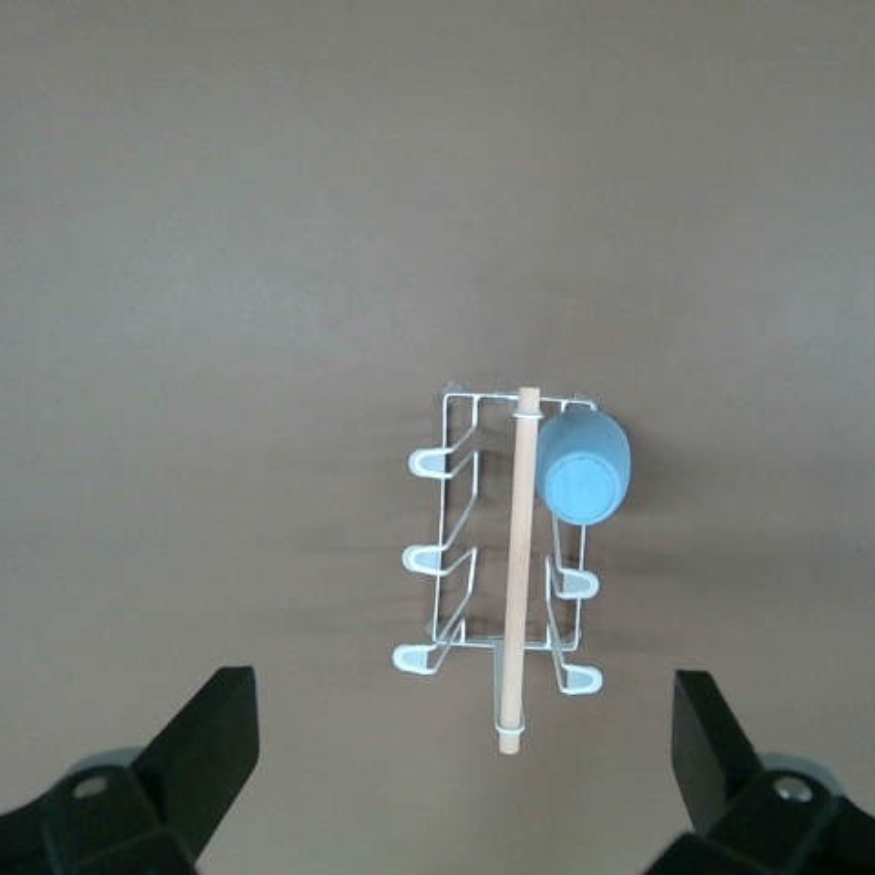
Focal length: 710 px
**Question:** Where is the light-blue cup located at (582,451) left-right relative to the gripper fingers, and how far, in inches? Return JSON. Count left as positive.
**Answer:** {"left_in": -2.3}

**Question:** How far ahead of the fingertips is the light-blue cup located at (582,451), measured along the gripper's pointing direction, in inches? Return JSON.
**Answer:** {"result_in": 12.6}

